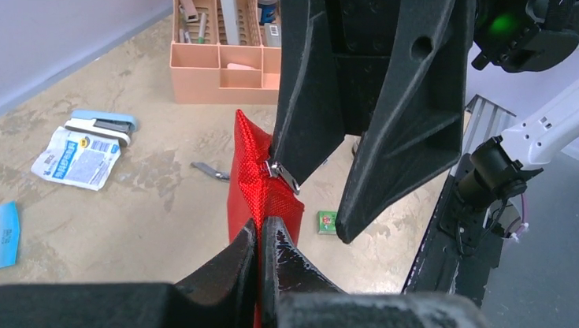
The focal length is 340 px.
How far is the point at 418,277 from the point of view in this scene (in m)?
0.529

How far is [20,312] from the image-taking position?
0.105 feet

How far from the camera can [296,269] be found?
9.2 centimetres

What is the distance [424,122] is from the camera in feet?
0.507

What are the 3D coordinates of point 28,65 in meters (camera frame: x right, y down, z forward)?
(-0.459, -0.172, 0.585)

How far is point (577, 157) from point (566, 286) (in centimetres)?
32.7

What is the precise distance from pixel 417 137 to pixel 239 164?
0.080m

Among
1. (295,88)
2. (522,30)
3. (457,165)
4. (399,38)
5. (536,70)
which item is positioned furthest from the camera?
(457,165)

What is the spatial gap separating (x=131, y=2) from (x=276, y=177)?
0.724 meters

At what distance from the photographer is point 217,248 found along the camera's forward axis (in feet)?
1.638

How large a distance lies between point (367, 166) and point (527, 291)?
578mm

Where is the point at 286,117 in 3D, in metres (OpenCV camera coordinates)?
(-0.002, -0.022, 0.160)

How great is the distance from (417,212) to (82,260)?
0.534 metres

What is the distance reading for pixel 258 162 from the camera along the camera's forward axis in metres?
0.148

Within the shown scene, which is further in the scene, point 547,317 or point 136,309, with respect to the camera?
point 547,317

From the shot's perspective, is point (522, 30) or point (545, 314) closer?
point (522, 30)

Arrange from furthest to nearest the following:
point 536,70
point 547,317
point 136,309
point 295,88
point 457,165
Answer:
1. point 457,165
2. point 547,317
3. point 536,70
4. point 295,88
5. point 136,309

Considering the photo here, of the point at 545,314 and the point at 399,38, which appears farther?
the point at 545,314

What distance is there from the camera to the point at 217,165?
580mm

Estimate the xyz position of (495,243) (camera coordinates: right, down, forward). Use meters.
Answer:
(0.354, 0.136, 0.581)

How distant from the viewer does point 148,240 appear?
0.488 meters

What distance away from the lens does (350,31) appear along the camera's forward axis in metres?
0.171

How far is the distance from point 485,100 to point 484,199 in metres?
0.333
